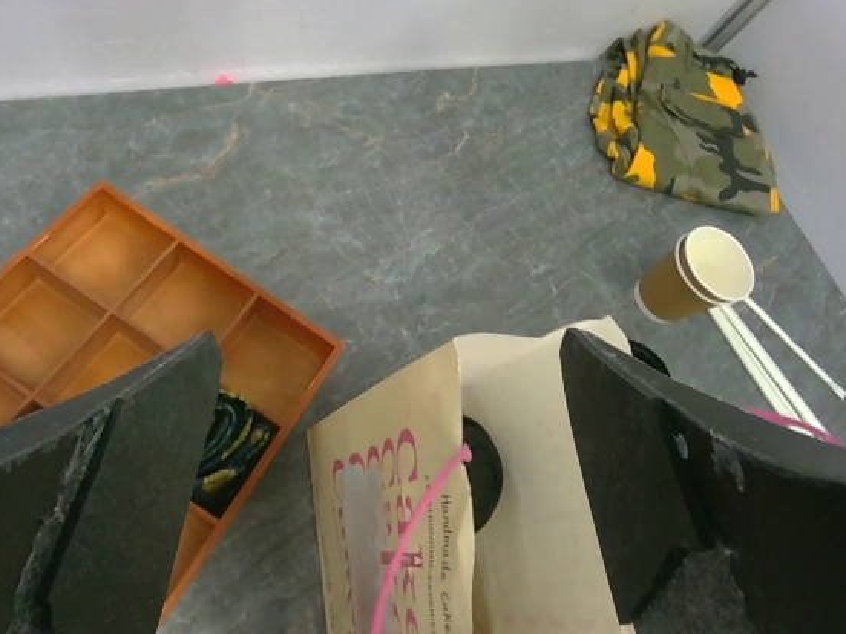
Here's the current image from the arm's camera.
**The bag @ [524, 576] — depth?**
Roughly 43.3cm.

**What forward advance puts the fingertips level with the pink handle @ [463, 457]?**
Roughly 2.9cm.

**Looking at the image, how far left or right of the fingertips is the bag @ [524, 576]?**
Right 9.6cm.

